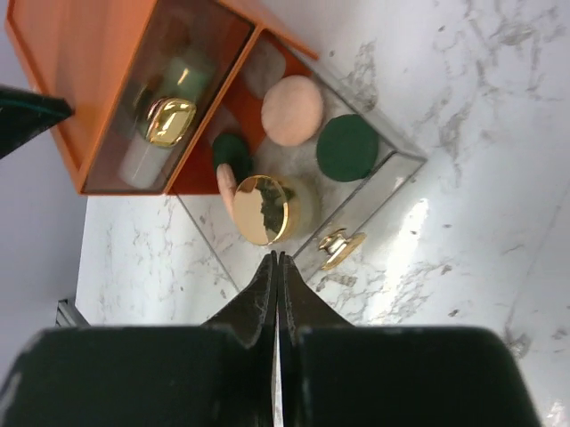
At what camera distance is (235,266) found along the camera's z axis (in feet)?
1.20

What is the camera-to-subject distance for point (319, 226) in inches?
11.73

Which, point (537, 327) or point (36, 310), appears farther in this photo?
point (36, 310)

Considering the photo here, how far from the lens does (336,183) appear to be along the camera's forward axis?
0.29 meters

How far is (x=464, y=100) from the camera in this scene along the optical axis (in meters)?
0.23

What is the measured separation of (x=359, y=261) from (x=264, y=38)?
0.22m

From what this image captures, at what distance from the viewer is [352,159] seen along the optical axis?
0.852 feet

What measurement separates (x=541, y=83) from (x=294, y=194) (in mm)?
168

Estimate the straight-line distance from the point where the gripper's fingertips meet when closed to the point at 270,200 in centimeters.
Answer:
11.6

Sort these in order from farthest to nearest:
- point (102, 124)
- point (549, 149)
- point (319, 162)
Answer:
1. point (319, 162)
2. point (102, 124)
3. point (549, 149)

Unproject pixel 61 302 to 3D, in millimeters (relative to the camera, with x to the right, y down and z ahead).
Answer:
(-435, 172, 675)

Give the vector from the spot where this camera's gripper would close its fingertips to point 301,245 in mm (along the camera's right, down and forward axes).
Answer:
(18, 7, 162)

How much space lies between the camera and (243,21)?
0.735 feet

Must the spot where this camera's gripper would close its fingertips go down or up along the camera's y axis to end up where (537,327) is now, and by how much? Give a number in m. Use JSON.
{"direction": "down", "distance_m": 0.047}

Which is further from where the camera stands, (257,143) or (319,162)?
(257,143)

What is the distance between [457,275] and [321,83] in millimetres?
183

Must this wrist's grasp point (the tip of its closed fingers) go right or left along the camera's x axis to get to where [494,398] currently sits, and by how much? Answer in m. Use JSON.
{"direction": "right", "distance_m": 0.020}

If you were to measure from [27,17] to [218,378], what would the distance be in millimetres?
402

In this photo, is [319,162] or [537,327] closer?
[537,327]

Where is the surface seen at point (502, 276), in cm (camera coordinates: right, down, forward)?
(13.7, 3.9, 21.6)

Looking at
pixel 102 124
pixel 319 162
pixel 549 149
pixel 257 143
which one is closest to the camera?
pixel 549 149

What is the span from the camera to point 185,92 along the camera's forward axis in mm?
240

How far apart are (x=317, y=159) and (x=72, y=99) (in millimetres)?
190

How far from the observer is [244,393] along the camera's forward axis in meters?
0.05

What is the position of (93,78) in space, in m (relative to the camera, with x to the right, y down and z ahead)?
(-0.128, -0.092, 0.234)

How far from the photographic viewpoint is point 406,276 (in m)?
0.25

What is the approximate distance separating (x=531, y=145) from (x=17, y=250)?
719mm
